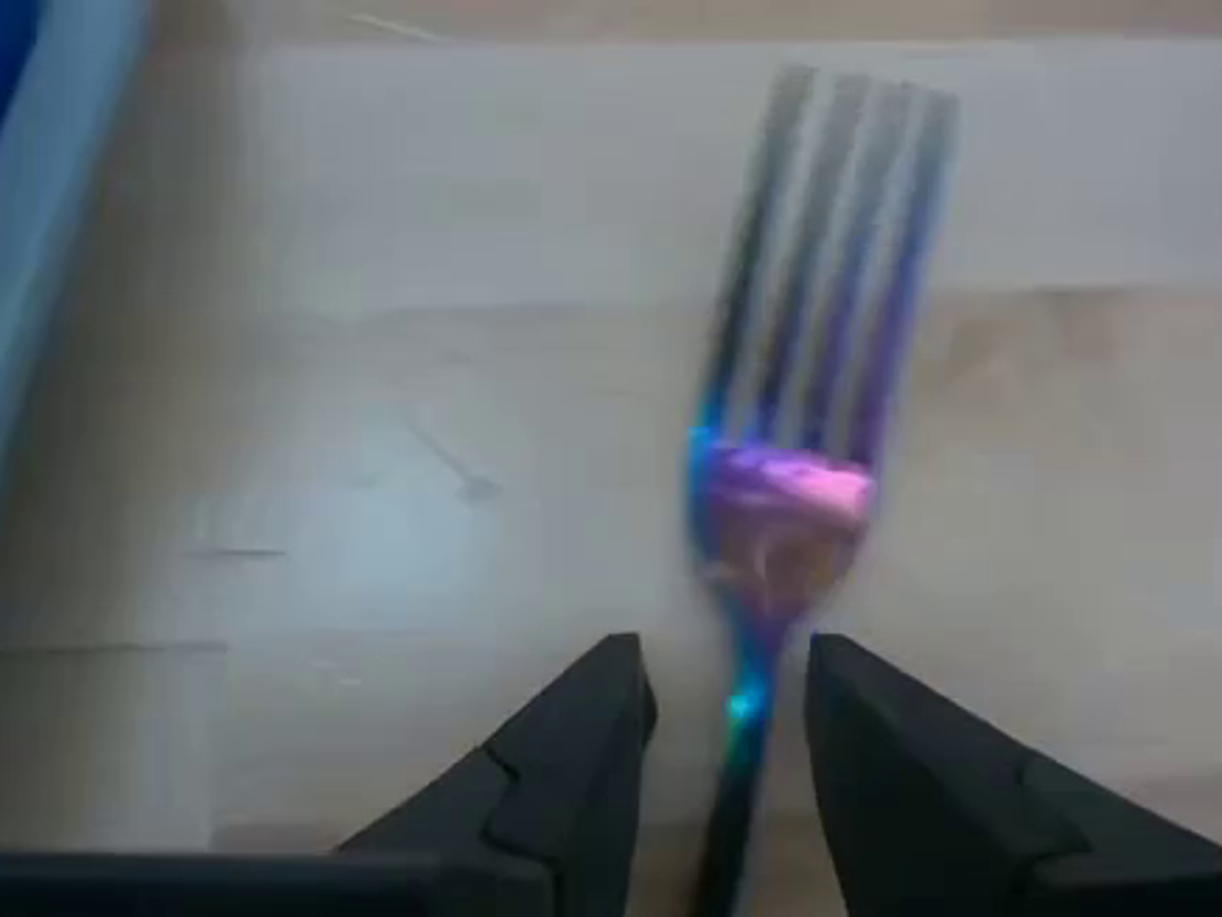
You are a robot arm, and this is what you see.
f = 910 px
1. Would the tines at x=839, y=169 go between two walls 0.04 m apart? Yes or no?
yes
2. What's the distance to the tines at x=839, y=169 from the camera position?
about 12.9 cm
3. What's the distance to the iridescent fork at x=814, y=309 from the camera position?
about 12.3 cm
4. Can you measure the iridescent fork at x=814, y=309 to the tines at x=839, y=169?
about 2.3 cm
